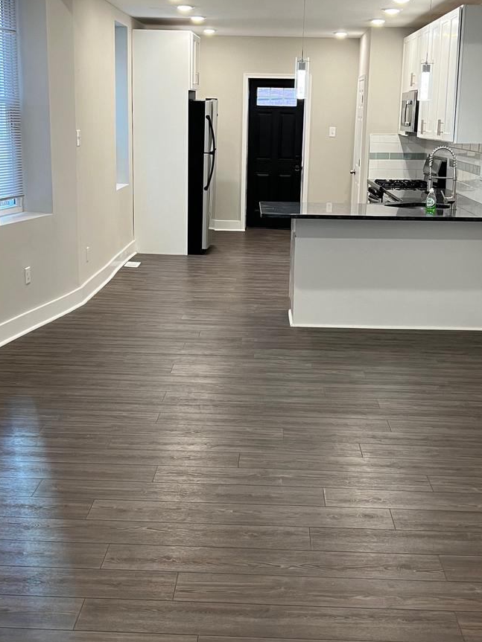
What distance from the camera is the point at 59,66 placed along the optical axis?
585cm

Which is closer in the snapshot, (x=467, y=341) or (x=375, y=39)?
(x=467, y=341)

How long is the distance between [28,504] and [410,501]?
4.97 feet

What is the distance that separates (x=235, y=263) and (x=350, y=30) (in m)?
2.98

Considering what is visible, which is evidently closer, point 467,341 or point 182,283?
point 467,341

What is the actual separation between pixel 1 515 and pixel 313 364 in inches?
95.4

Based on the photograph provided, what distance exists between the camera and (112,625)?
2.45 meters

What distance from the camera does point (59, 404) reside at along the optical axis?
4302 mm

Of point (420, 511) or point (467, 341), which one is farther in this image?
point (467, 341)

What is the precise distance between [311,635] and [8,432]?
2.02 m

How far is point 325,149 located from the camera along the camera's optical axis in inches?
409

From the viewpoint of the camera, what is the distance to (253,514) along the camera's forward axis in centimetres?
314

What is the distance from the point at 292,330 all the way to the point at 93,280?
2073 millimetres

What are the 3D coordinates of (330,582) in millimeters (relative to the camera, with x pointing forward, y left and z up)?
(2697, -296, -866)

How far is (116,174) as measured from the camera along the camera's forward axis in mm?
8003

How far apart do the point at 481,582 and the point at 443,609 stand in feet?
0.74

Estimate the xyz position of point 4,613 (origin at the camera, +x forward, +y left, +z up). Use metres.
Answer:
(2.50, 0.72, -0.89)

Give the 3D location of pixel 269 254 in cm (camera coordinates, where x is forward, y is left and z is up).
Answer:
(901, -32, 75)

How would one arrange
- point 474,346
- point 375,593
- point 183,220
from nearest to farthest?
point 375,593 < point 474,346 < point 183,220

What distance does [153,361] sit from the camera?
16.7ft

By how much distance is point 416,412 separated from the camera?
426cm

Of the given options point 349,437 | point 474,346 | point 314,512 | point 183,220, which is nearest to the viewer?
point 314,512

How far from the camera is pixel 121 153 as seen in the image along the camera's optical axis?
8387 mm
